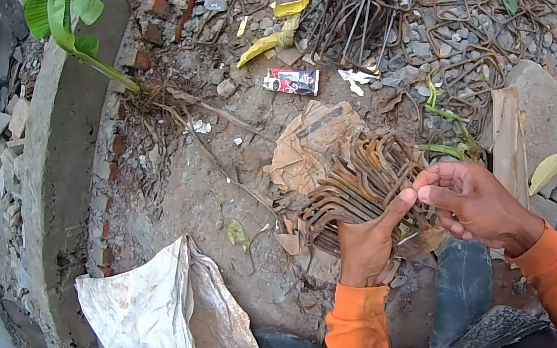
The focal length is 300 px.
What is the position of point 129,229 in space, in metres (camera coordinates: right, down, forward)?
(-0.394, 0.142, 0.703)

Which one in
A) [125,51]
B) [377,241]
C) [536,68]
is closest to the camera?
[377,241]

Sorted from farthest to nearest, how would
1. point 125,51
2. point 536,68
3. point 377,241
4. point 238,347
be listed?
point 125,51, point 238,347, point 536,68, point 377,241

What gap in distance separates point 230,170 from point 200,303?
0.301m

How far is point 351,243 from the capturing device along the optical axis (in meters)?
0.321

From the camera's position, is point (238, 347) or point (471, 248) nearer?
point (471, 248)

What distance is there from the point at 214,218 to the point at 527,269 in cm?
55.2

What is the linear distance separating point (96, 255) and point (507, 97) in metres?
0.998

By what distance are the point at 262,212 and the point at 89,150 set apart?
46.9 centimetres

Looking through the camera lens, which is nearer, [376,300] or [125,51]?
[376,300]

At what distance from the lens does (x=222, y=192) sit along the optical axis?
0.602 meters

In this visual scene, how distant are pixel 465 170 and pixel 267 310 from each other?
0.476m

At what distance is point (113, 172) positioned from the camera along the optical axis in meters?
0.670

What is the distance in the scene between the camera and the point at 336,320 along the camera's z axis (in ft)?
1.074

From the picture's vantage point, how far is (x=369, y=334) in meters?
0.315

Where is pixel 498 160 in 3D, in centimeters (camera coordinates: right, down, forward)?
(36.7, -2.2, 40.4)

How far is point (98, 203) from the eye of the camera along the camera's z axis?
67.7 centimetres

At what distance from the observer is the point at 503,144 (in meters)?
0.394

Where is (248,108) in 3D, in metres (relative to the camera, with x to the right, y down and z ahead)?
(-0.065, -0.137, 0.623)

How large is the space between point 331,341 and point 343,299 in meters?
0.062

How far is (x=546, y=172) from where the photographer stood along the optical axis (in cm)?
37.5

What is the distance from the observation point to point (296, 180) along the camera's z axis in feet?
1.889
